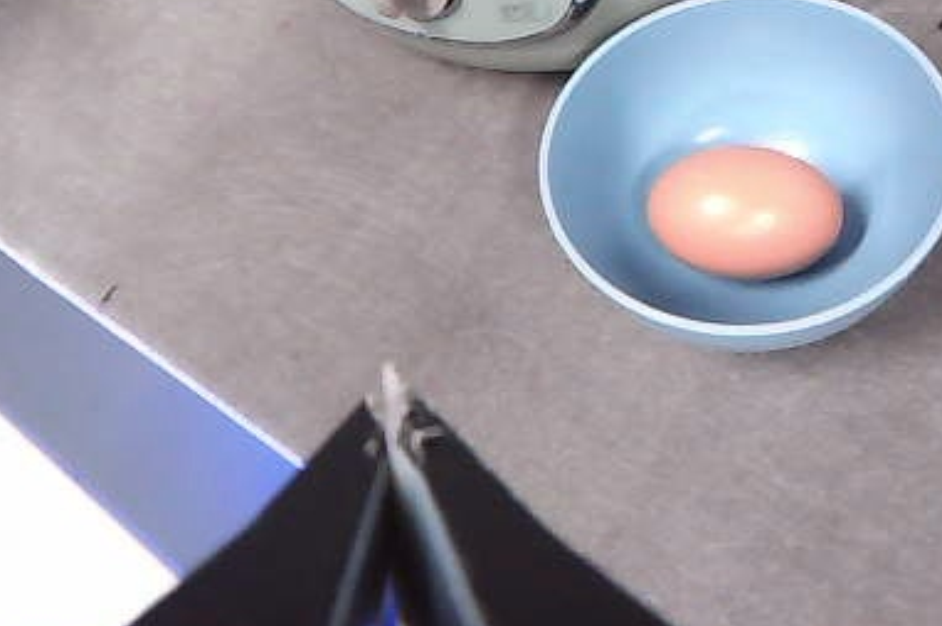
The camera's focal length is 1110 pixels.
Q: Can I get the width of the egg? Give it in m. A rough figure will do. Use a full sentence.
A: The egg measures 0.04 meters across.
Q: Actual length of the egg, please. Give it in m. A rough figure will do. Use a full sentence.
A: The actual length of the egg is close to 0.06 meters.
